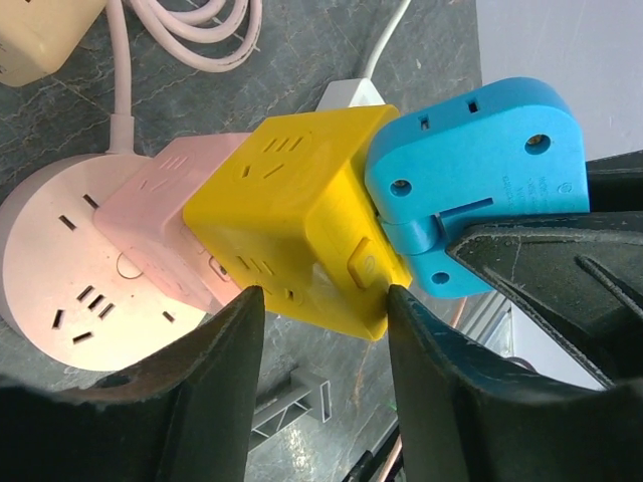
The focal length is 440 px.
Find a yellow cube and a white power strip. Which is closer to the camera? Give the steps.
Yellow cube: pixel (279, 215), depth ≈ 11.9 cm
White power strip: pixel (75, 296), depth ≈ 18.3 cm
Depths: 11.9 < 18.3
Closer: yellow cube
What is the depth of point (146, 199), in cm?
16.7
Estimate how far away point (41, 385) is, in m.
0.203
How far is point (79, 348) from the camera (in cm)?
18.6
